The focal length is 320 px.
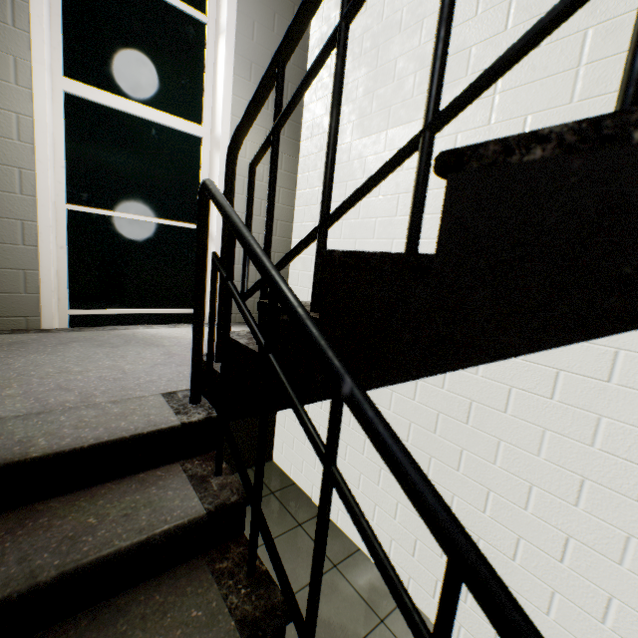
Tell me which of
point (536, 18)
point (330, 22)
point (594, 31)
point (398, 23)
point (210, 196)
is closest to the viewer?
point (210, 196)

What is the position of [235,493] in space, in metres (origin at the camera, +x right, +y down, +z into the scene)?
(-0.30, 0.63, 1.14)

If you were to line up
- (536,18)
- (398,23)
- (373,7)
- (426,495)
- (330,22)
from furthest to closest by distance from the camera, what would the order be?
1. (330,22)
2. (373,7)
3. (398,23)
4. (536,18)
5. (426,495)

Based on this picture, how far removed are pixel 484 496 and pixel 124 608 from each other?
193cm

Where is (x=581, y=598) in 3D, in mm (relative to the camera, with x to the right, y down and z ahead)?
(1332, 1418, 1618)

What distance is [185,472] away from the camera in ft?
4.04

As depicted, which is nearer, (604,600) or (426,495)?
(426,495)

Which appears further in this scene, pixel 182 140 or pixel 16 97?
pixel 182 140

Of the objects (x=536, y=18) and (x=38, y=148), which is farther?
(x=38, y=148)

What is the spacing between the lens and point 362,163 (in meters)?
2.70

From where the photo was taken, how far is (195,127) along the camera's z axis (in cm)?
286

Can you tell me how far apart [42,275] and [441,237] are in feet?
9.10

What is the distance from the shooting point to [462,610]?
211cm

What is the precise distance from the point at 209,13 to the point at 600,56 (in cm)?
295

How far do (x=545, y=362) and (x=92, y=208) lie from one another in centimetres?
331

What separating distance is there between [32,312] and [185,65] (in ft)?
7.77

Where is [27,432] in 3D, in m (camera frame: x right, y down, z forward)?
(-0.99, 0.39, 1.09)

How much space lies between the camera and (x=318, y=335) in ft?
2.41

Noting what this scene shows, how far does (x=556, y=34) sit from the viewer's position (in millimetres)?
1645

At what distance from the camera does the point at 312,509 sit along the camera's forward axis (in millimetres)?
3209

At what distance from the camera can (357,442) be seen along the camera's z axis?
2.82 metres

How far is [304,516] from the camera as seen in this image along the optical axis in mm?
3109

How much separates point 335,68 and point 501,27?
5.84ft
